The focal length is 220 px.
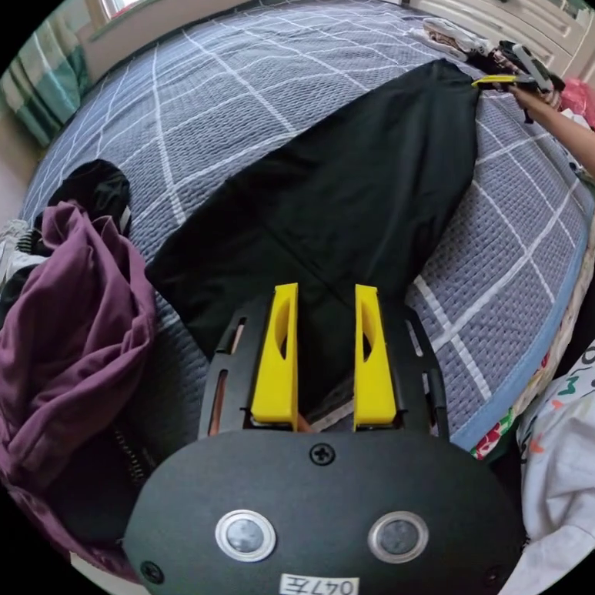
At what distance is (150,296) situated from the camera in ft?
0.581

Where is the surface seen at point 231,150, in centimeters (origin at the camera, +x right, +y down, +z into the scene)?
(-9.6, -19.6, 24.8)

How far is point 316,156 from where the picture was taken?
222 millimetres

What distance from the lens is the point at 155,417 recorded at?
181 millimetres

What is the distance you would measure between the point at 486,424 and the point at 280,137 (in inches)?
16.81

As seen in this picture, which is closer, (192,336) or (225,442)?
(225,442)

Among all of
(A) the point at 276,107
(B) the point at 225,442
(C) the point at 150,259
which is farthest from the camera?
(A) the point at 276,107

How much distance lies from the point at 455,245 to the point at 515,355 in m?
0.149

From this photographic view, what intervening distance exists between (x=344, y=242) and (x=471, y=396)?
0.660ft

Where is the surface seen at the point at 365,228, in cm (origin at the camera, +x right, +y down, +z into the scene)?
(6.4, -6.7, 19.4)

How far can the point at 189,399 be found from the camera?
0.185 m

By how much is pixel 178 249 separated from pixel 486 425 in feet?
1.167

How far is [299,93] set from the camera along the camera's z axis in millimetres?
269

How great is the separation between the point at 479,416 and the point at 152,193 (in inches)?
18.80

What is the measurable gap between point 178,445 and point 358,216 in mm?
296

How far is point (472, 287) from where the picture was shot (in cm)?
18.1

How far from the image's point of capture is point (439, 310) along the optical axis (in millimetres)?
181

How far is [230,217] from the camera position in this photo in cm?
19.6

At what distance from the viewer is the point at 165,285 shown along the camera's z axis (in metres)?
0.177

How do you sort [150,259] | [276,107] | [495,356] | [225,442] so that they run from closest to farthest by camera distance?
[225,442]
[495,356]
[150,259]
[276,107]

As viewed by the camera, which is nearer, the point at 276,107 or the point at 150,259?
the point at 150,259

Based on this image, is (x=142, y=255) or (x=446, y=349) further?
(x=142, y=255)

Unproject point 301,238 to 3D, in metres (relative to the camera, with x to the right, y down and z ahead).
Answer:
(0.003, -0.055, 0.196)
